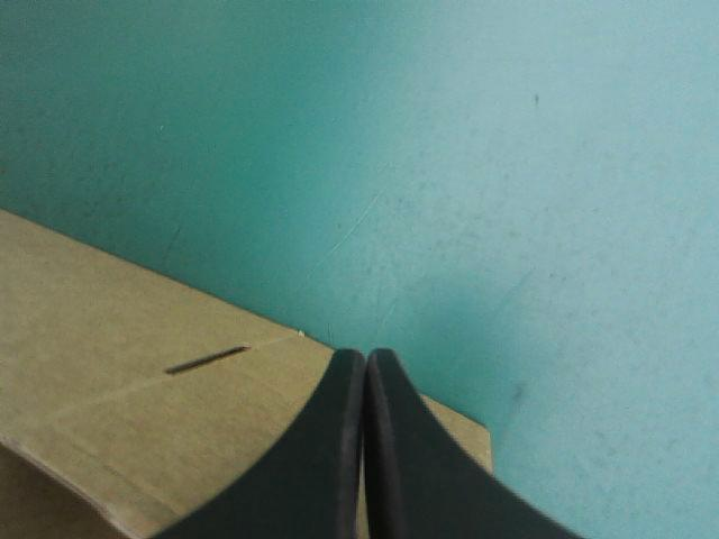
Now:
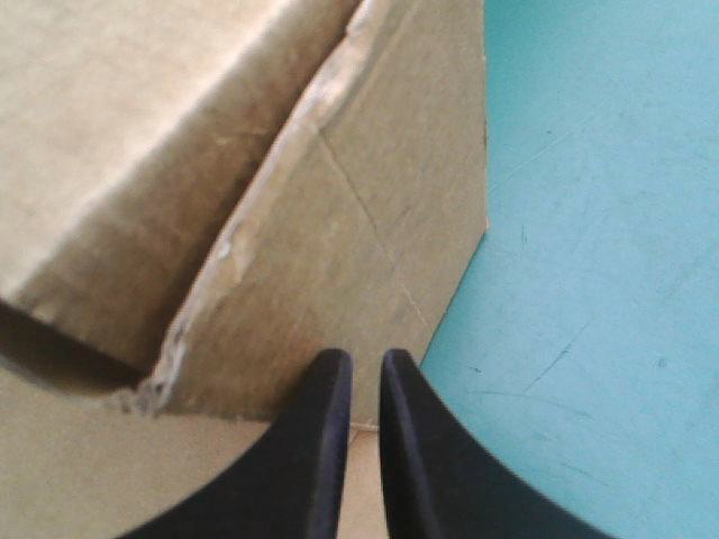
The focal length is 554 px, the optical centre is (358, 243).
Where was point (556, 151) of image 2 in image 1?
[349, 254]
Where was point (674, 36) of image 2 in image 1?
[440, 117]
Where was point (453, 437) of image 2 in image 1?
on the gripper
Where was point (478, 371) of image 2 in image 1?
hidden
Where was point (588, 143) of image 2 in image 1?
[374, 242]
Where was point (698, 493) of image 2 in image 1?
out of view
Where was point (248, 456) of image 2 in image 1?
on the gripper
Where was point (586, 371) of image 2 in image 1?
hidden
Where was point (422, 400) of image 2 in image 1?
on the gripper
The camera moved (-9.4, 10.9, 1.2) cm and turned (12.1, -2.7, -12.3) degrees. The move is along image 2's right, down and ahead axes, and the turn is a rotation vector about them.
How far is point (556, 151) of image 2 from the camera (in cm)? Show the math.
In image 1: (349, 254)
Lens distortion: small
Corrected for the turn = (349, 254) rotated by (-12.1, 2.7, 12.3) degrees = (360, 373)
Parallax in y = 373 - 151 = 222 px
Pixels from centre = 373 - 243 = 130 px
Depth = (focal length × move down - pixels from centre × move ahead) / parallax = (554 × 10.9 - 130 × 1.2) / 222 = (6038.6 - 156) / 222 = 5882.6 / 222 = 26.5 cm
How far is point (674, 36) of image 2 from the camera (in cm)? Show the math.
In image 1: (440, 117)
Lens distortion: small
Corrected for the turn = (440, 117) rotated by (-12.1, 2.7, 12.3) degrees = (477, 257)
Parallax in y = 257 - 36 = 221 px
Pixels from centre = 257 - 243 = 14 px
Depth = (focal length × move down - pixels from centre × move ahead) / parallax = (554 × 10.9 - 14 × 1.2) / 221 = (6038.6 - 16.8) / 221 = 6021.8 / 221 = 27.2 cm
